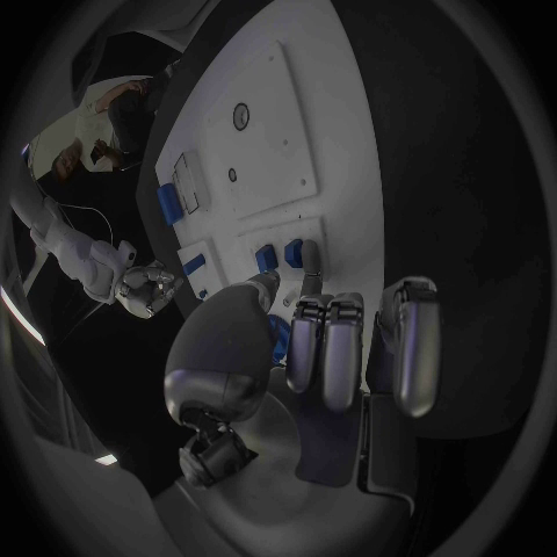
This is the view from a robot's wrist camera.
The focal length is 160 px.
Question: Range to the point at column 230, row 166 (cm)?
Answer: 14.8 centimetres

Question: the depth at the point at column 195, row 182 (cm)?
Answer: 17.8 centimetres

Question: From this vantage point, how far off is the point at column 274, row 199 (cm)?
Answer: 13.9 centimetres

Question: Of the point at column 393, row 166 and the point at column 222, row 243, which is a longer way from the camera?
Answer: The point at column 222, row 243

